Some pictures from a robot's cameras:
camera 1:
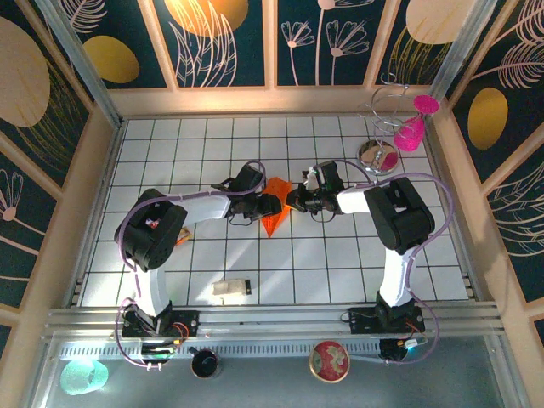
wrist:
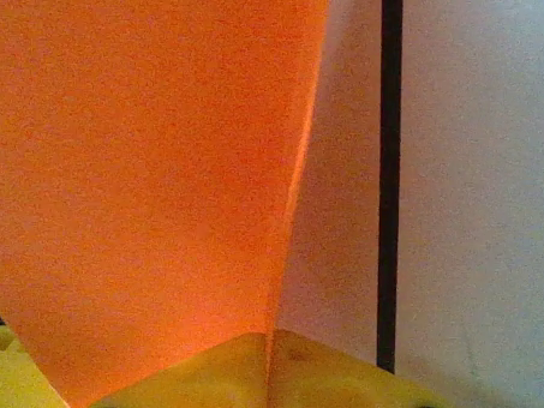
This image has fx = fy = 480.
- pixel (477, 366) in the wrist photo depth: 0.074 m.
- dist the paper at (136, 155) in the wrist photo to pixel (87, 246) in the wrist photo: 0.024 m.
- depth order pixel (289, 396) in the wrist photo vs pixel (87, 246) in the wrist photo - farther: Pixel (87, 246) in the wrist photo.
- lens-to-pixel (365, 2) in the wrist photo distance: 0.077 m.
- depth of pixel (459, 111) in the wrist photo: 0.069 m.
